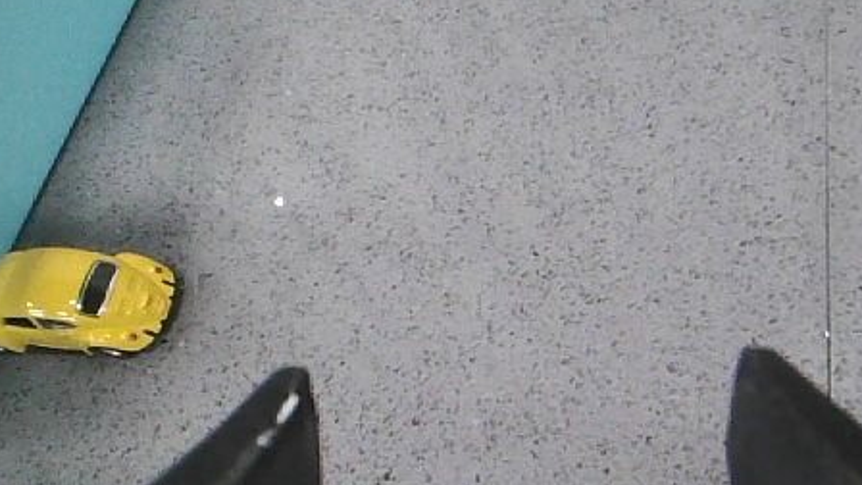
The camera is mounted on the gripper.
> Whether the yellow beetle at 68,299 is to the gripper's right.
Nope.
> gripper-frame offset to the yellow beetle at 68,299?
Left by 0.204 metres, down by 0.131 metres and forward by 0.277 metres.
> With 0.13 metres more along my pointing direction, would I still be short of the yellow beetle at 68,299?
Yep.
